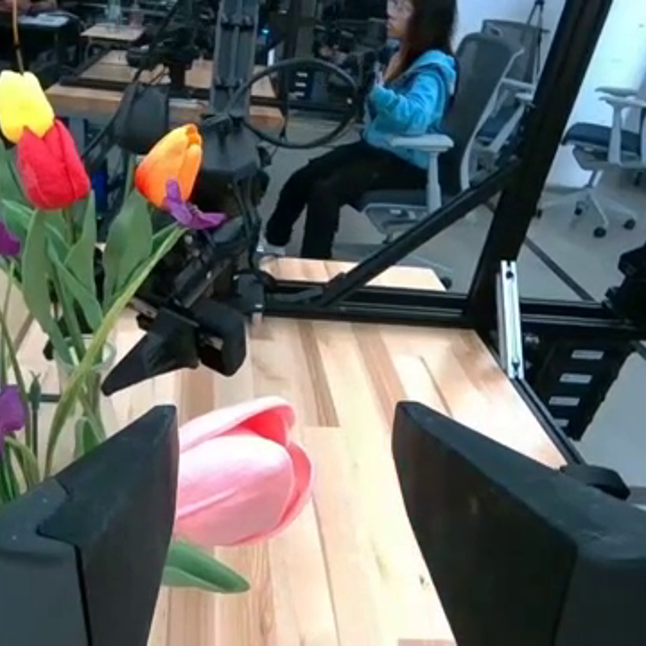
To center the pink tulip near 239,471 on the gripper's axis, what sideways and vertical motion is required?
left by 0.010 metres; down by 0.025 metres
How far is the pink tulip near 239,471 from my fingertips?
~0.037 metres
